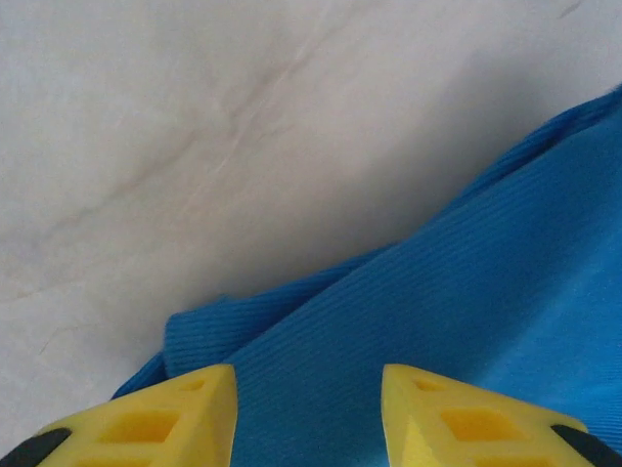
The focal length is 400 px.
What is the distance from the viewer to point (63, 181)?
9.9cm

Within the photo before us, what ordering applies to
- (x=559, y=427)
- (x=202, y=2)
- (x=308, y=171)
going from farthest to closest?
(x=308, y=171), (x=202, y=2), (x=559, y=427)

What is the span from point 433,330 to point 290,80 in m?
0.076

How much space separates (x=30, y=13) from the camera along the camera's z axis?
84 mm

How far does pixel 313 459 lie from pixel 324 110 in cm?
9.9

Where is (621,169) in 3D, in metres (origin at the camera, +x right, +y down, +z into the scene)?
(0.080, -0.016, 0.103)

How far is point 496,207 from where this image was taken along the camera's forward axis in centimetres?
10.3

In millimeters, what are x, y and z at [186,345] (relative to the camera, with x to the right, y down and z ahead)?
(-34, 31, 111)

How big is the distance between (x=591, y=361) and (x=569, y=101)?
0.089 meters

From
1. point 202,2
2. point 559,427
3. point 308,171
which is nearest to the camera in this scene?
point 559,427

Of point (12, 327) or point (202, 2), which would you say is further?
point (12, 327)

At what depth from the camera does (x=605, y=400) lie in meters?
0.153

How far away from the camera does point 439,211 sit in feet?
0.405

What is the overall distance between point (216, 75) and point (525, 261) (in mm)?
94

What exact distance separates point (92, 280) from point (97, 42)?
62 mm

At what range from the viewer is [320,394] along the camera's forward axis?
4.34 inches

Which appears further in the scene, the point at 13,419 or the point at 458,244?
the point at 13,419

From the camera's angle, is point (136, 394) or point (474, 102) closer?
point (136, 394)

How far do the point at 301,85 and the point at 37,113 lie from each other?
0.205 ft

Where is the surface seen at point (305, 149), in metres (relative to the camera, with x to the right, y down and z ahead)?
(-0.002, -0.023, 0.108)

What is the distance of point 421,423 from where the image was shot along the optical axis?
0.214 feet

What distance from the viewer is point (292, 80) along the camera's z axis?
100 mm

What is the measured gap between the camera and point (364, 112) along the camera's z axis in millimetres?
107
